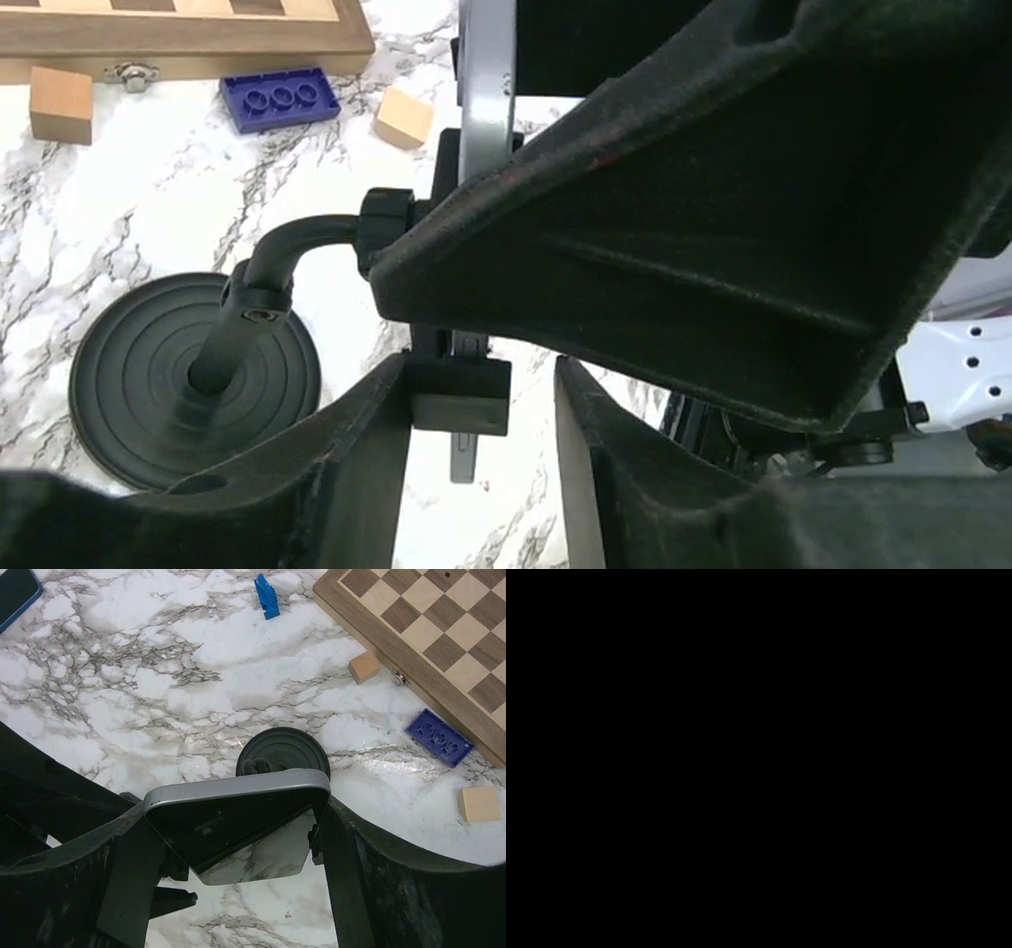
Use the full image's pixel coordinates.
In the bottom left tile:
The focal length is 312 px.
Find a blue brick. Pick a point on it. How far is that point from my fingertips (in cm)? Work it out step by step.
Where the fingertips would meet: at (242, 801), depth ≈ 14.9 cm
Blue brick: at (438, 736), depth ≈ 33.4 cm
Ahead = object depth - fingertip depth = 33.4 - 14.9 = 18.5 cm
Right of the fingertips ≈ 20.5 cm
Down from the fingertips ≈ -4.5 cm
Straight-line distance = sqrt(ahead^2 + right^2 + down^2) = sqrt(18.5^2 + 20.5^2 + (-4.5)^2) = 28.0 cm
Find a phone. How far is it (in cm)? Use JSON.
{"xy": [237, 821], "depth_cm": 12.6}
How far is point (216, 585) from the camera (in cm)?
41.1
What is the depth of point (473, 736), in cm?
31.5
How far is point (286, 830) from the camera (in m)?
0.14
